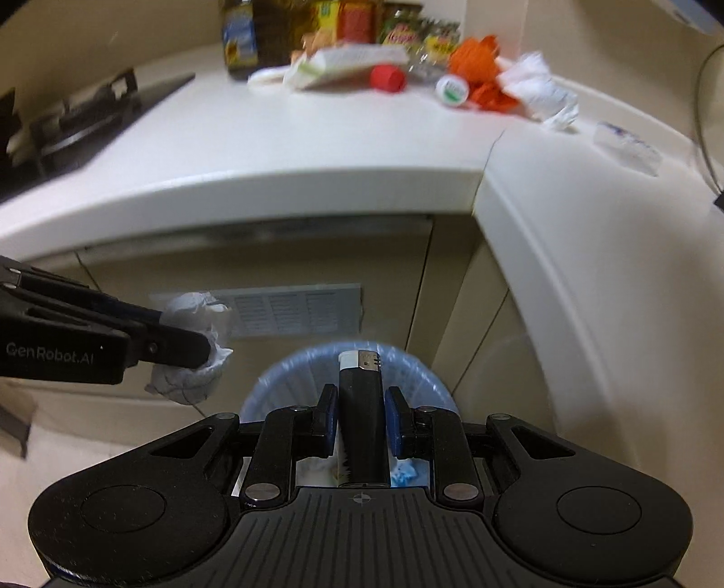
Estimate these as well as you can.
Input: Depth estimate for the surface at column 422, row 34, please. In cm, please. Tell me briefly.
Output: Maybe 40.4 cm.
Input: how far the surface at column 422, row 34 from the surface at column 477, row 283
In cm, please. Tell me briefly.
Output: I get 42.7 cm.
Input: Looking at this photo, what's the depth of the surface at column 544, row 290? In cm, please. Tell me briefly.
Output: 15.7 cm or so.
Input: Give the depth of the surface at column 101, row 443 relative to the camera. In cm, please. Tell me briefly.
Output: Close to 69.5 cm.
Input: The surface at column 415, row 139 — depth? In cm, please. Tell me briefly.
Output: It's about 24.5 cm away.
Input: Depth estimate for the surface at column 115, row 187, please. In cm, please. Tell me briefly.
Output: Close to 21.6 cm.
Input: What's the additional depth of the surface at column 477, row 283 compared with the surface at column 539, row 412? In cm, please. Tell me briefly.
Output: That's about 10.8 cm.
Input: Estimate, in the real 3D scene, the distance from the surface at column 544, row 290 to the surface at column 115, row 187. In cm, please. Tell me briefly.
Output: 31.0 cm
